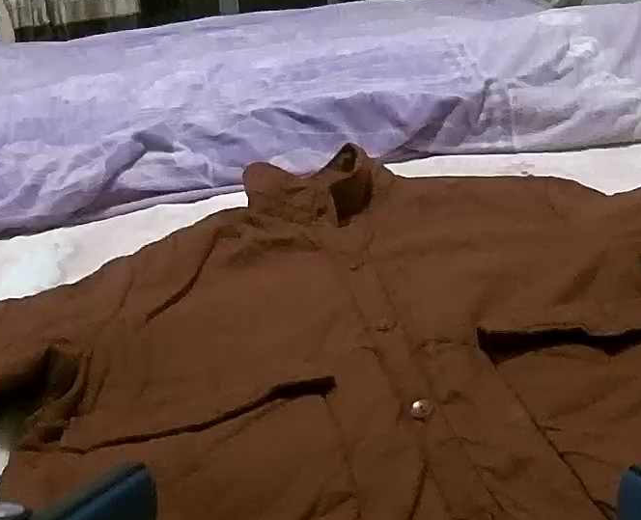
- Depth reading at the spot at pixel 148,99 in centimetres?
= 104.1
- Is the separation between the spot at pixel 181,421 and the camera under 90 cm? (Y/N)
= Y.
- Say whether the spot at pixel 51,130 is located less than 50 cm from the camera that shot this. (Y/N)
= N.
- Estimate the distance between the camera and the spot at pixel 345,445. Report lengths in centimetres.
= 42.4
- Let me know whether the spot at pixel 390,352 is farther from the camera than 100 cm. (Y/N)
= N.
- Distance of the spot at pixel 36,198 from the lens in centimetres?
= 84.6
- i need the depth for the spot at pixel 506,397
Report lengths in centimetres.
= 44.9
